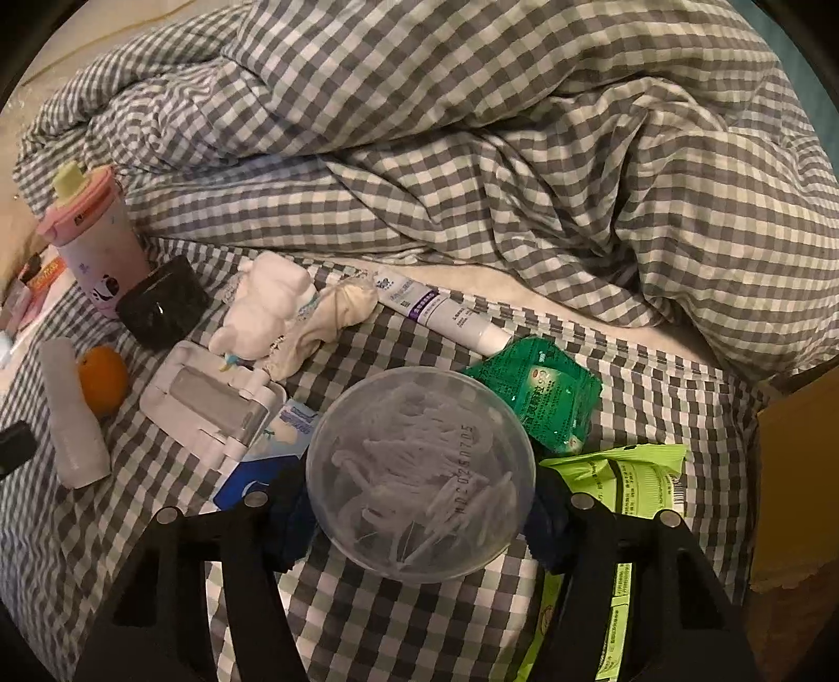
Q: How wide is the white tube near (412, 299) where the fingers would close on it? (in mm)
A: around 24 millimetres
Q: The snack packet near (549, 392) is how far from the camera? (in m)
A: around 0.162 metres
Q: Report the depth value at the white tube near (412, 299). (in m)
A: around 0.214 metres
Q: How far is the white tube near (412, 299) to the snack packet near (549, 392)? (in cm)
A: around 10.6 centimetres
